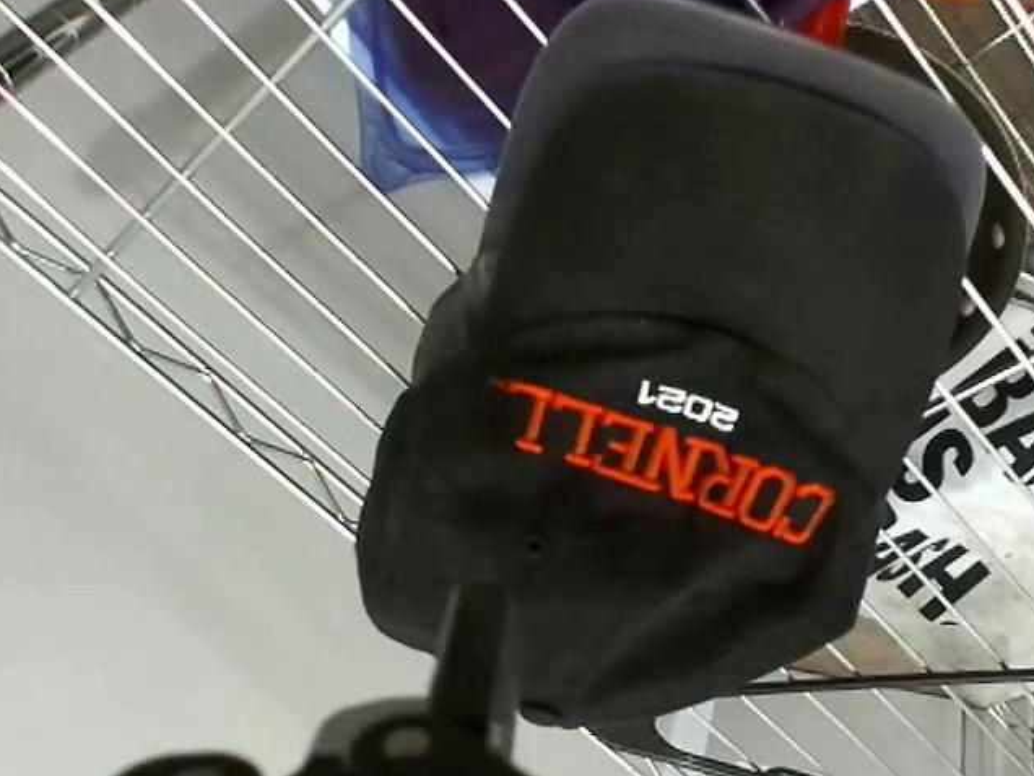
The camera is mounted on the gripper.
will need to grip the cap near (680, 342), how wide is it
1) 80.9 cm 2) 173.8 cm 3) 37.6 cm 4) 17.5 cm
4)
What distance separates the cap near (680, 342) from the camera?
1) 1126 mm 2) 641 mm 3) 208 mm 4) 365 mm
4)
